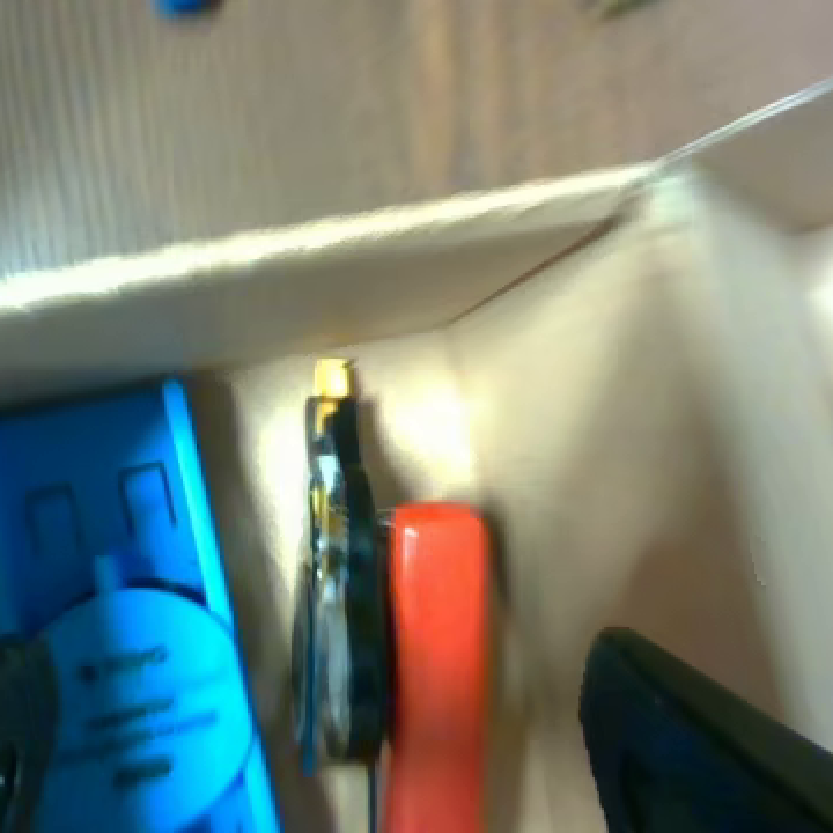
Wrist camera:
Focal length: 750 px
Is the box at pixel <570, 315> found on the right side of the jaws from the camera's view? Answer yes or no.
Yes
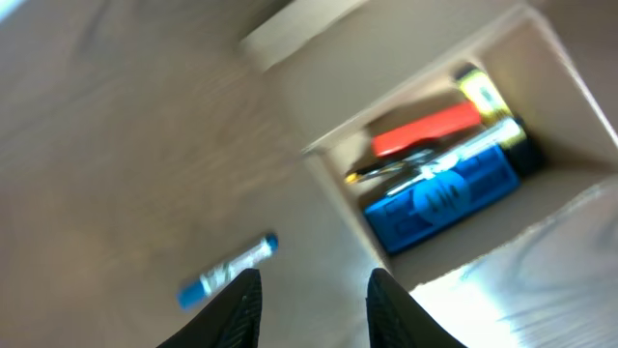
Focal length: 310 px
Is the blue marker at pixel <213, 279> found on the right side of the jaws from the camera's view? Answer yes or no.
No
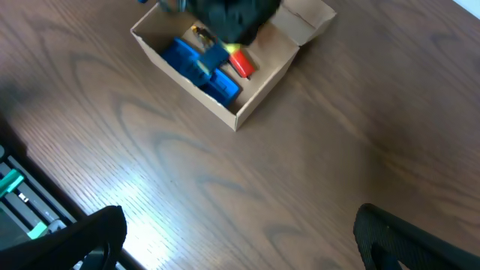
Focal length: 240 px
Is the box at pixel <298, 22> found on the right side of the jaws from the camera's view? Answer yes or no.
Yes
